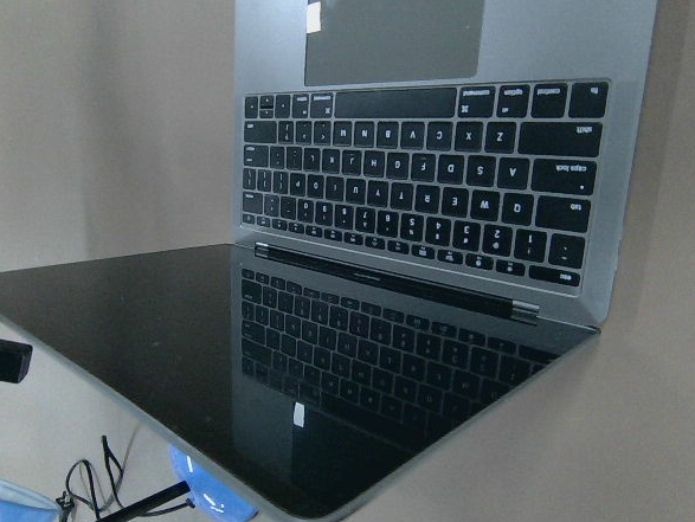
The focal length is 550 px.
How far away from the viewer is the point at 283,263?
399 millimetres

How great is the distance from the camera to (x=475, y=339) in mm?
255

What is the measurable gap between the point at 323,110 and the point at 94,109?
0.368 metres

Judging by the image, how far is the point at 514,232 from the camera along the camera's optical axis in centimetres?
29.8

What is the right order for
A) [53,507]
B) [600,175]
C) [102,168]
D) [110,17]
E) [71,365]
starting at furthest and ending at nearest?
[102,168]
[110,17]
[53,507]
[600,175]
[71,365]

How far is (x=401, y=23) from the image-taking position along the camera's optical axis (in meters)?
0.332

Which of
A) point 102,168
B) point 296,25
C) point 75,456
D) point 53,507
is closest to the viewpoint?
point 53,507

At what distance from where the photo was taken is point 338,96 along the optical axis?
370 mm

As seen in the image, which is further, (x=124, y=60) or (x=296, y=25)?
(x=124, y=60)

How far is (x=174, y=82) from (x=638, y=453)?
467 millimetres

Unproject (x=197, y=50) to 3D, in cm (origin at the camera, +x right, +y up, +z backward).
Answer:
(-13.2, 18.5, -48.2)

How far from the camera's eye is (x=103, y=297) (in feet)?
0.950

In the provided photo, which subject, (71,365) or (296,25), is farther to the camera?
(296,25)

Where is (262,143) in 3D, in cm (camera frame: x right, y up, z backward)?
(-6.7, 9.2, -42.8)

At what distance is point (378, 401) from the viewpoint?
186mm

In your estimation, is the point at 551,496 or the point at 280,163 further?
the point at 280,163

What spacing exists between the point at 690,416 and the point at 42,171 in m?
0.777

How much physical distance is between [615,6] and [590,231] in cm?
10.5

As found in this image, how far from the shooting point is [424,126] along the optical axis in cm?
32.8

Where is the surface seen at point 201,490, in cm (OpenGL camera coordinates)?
(-13.8, -21.7, -51.3)

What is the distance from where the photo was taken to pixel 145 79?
1.780 ft

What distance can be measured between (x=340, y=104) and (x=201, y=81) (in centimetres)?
17.5

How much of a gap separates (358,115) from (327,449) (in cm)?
25.3
